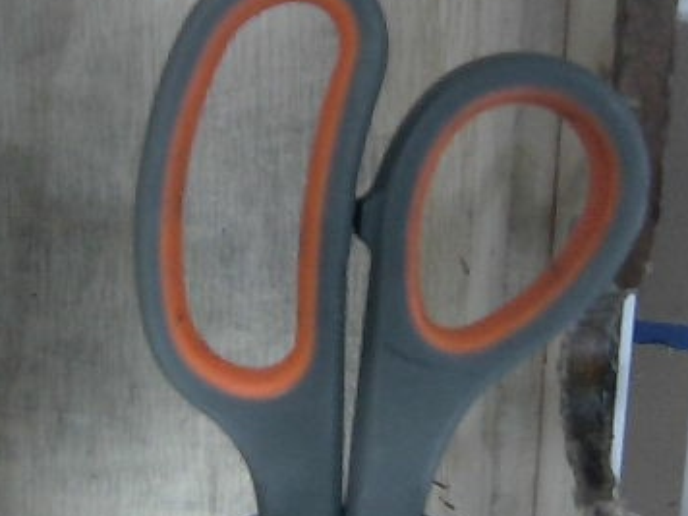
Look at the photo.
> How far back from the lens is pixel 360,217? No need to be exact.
~14 cm
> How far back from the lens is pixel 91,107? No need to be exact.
~23 cm
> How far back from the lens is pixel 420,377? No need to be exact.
~14 cm
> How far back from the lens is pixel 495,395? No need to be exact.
~23 cm
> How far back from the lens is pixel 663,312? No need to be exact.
~37 cm
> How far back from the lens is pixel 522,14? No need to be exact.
~22 cm
